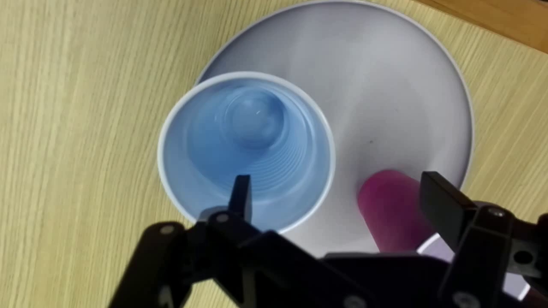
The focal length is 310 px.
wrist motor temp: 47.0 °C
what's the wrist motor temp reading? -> The wrist motor temperature reads 47.0 °C.
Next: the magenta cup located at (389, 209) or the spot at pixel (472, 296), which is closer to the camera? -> the spot at pixel (472, 296)
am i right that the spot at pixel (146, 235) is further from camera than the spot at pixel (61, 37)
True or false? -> false
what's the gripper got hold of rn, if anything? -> The gripper isn't holding anything.
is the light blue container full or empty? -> empty
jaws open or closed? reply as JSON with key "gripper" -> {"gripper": "open"}
